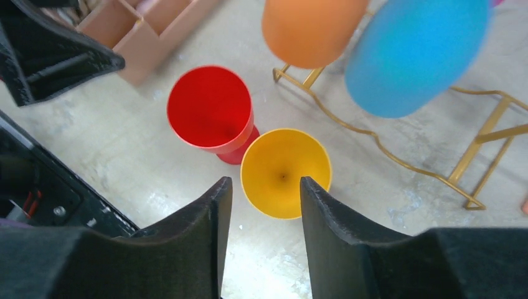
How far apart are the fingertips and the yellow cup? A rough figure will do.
15cm
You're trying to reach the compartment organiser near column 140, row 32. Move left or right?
left
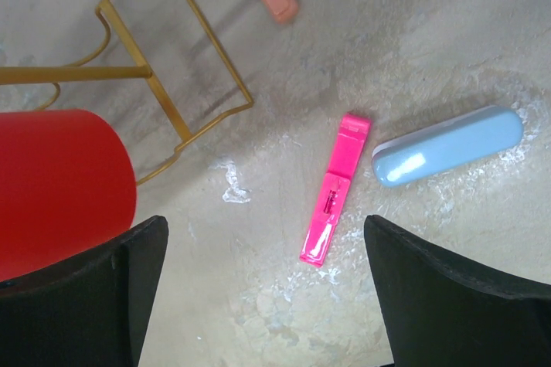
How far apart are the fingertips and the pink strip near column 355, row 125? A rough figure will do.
17cm
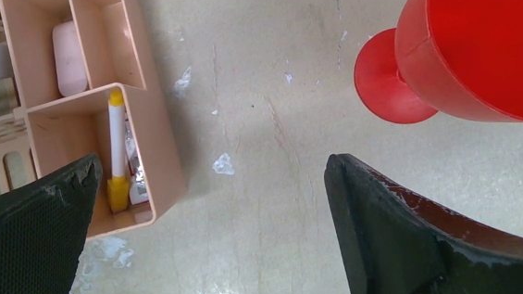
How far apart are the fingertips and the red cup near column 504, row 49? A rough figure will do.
17cm
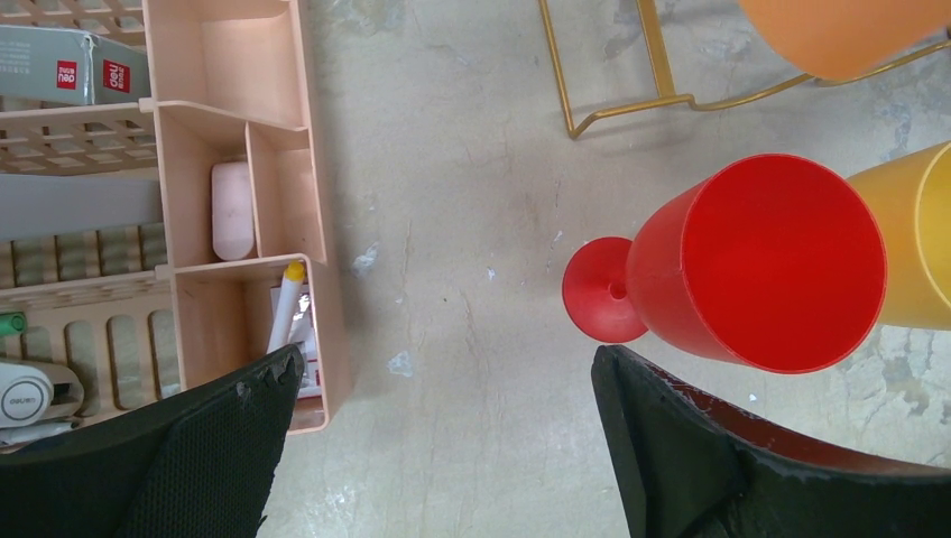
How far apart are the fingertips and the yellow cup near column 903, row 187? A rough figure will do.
19cm
